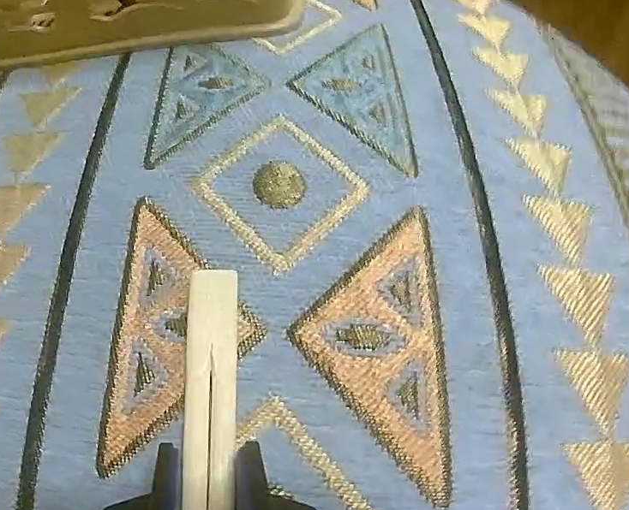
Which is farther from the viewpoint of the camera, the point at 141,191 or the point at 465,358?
the point at 141,191

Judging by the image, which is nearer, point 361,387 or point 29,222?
point 361,387

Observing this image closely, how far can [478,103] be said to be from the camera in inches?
7.60

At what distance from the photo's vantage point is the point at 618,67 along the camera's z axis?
49.8 cm

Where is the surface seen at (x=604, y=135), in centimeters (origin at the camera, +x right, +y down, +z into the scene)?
(12.0, -5.2, 18.9)

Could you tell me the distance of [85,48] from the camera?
8.16 inches

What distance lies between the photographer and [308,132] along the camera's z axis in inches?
7.15

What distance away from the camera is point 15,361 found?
0.135 meters

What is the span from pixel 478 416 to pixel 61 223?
0.464 feet

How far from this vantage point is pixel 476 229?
0.162 m

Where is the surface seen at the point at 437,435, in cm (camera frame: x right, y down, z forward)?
(3.3, 4.5, 12.8)

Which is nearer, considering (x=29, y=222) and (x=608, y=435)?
(x=608, y=435)

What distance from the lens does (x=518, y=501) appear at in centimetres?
11.9

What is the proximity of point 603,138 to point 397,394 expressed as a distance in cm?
14.0

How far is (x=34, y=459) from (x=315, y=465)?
3.00 inches

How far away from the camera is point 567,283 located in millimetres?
153

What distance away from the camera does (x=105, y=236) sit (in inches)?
6.22

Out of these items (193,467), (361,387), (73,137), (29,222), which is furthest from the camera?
(73,137)

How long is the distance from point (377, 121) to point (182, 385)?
113 millimetres

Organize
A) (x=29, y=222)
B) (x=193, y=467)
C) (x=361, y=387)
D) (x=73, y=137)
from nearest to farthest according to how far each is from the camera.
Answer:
(x=193, y=467), (x=361, y=387), (x=29, y=222), (x=73, y=137)

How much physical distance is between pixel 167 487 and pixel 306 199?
0.325ft

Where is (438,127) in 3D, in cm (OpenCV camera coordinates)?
(4.6, -4.6, 18.4)

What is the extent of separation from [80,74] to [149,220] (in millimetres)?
94
